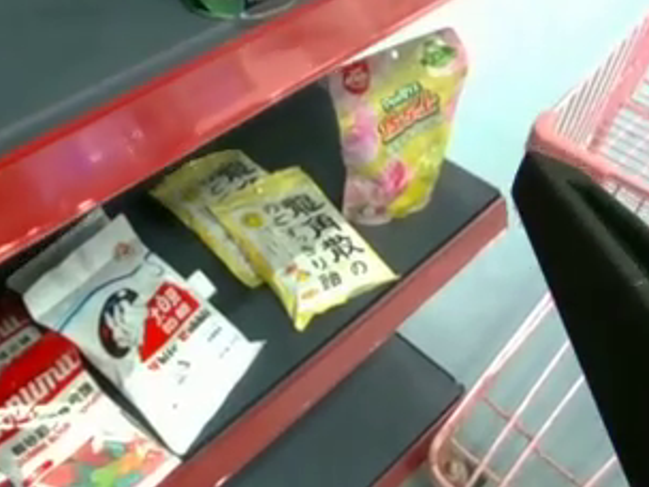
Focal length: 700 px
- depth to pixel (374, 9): 41.8 cm.
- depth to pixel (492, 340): 125.9 cm.
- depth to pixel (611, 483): 118.1 cm.
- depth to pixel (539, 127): 66.1 cm.
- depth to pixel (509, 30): 219.0 cm.
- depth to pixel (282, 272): 75.4 cm.
